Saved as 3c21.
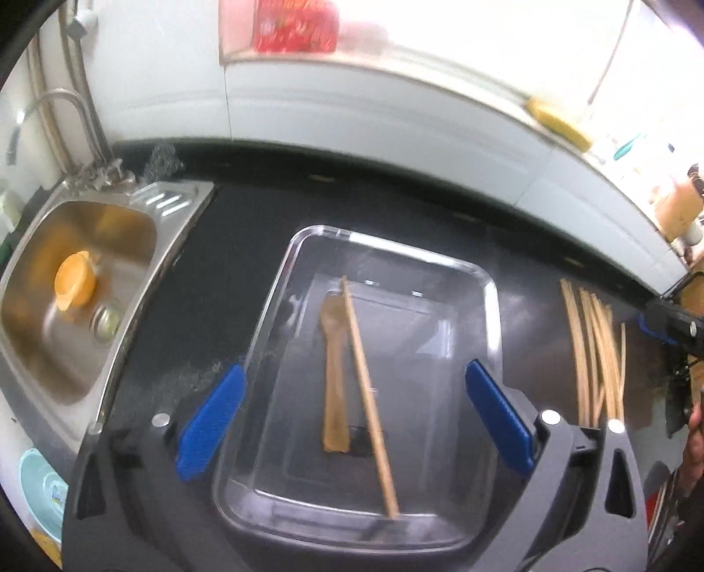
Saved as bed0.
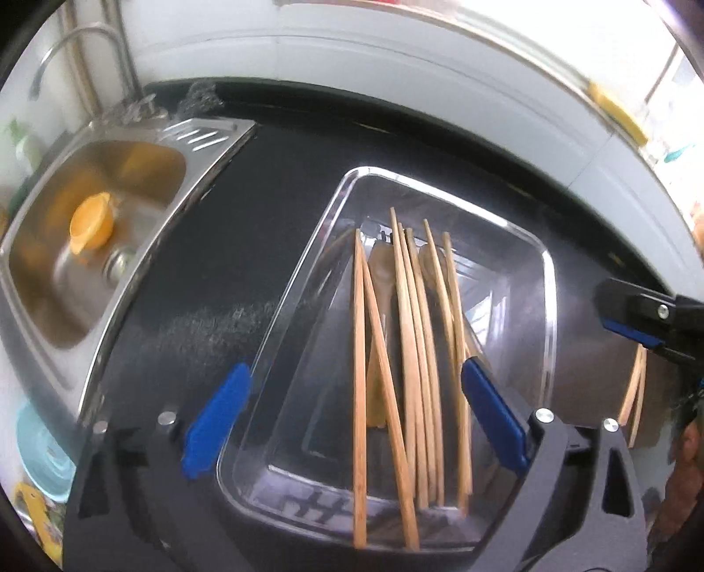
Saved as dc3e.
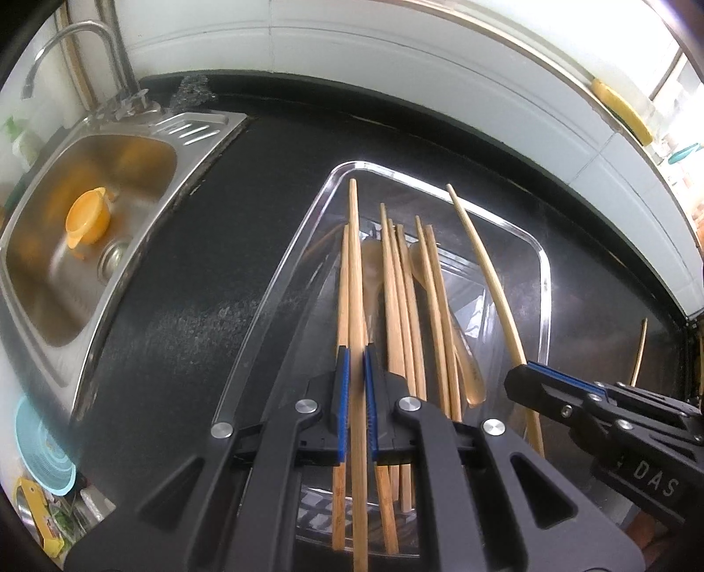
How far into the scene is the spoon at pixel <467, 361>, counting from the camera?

19.4 centimetres

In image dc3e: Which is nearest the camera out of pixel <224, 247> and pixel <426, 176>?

Pixel <224, 247>

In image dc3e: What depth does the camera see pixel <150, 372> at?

16.8 centimetres

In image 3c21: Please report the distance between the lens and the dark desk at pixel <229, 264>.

28.0 centimetres

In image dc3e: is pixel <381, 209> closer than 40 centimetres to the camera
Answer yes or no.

Yes

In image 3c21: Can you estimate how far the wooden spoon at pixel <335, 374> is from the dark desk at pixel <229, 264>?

16.6 centimetres

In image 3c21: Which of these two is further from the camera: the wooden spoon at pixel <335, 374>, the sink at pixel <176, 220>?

The sink

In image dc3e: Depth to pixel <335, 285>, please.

21.4 centimetres

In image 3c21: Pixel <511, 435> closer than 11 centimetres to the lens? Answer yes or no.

Yes

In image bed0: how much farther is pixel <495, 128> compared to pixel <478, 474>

10.0 centimetres

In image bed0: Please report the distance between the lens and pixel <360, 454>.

15.8 centimetres

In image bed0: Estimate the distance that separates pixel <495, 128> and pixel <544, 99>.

8.3 centimetres

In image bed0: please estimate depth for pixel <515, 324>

22.4 centimetres

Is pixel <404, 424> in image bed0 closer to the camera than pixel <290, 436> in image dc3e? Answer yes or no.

No

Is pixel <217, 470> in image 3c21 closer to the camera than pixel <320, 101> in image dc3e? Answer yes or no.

Yes

